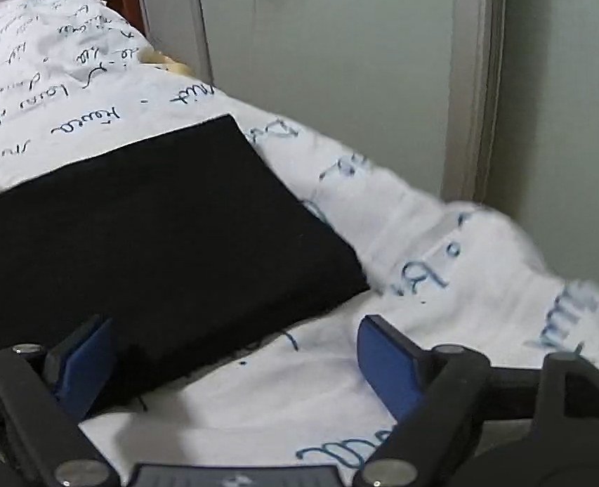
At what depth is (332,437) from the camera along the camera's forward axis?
0.399ft

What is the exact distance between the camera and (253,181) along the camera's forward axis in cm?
21.1

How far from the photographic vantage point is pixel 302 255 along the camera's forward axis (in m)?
0.176

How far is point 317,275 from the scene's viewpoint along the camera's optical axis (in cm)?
16.9

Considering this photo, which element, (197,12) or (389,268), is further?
(197,12)

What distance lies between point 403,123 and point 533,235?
0.180m

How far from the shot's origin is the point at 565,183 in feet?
1.263

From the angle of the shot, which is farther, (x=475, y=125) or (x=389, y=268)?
(x=475, y=125)

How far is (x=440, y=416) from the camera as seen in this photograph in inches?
2.90

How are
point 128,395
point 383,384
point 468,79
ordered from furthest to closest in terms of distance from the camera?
point 468,79, point 128,395, point 383,384

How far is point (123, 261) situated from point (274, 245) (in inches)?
2.17

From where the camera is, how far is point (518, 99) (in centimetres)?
39.2

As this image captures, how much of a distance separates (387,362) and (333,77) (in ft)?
1.814

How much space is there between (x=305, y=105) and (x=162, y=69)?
1.360ft

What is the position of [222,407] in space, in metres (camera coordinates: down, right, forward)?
(0.045, -0.020, 0.137)

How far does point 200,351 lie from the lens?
151 mm

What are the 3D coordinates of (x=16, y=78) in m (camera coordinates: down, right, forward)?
(-0.129, -0.222, 0.356)

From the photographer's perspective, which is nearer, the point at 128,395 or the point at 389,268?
the point at 128,395

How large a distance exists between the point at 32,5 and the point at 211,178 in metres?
0.557

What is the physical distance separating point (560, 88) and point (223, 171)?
283 mm

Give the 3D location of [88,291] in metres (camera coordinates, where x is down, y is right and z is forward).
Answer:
(0.018, -0.073, 0.171)

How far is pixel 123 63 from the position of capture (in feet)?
1.086

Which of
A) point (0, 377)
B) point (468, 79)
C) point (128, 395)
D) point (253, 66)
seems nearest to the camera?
point (0, 377)
